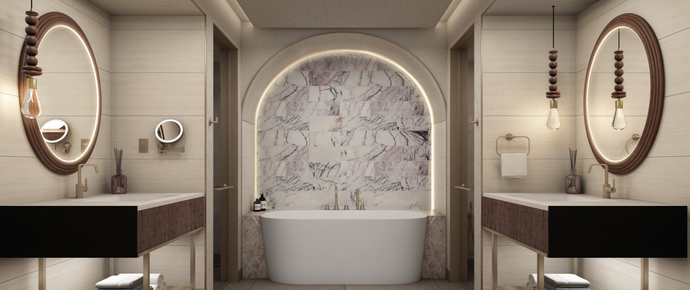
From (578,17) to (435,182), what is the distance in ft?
6.67

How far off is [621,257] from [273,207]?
10.3 feet

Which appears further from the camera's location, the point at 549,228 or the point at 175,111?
the point at 175,111

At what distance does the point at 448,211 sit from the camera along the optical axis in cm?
381

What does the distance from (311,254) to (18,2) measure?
107 inches

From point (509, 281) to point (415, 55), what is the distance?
2.31 metres

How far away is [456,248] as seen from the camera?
12.3 ft

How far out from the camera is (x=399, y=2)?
327 centimetres

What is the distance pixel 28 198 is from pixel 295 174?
2.50 m

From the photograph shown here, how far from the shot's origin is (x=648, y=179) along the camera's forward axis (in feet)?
6.98

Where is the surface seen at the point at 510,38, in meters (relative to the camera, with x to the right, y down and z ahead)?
(1.24, -0.80, 2.91)

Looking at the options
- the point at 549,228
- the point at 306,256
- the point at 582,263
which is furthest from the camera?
the point at 306,256

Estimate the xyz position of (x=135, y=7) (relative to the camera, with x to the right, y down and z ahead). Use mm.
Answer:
(-1490, -981, 2771)

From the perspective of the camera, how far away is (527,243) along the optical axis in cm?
221

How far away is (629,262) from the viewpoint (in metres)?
2.33

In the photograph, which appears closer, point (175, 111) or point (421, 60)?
point (175, 111)

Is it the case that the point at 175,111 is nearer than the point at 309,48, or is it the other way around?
the point at 175,111

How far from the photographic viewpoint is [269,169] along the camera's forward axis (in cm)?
427

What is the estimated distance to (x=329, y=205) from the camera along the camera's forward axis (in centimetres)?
427

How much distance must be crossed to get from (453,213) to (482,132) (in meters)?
1.07

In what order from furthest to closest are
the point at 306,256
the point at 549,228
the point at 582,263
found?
the point at 306,256
the point at 582,263
the point at 549,228

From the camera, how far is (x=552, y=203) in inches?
78.6

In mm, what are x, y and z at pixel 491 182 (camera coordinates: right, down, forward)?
(1108, 281, 2947)
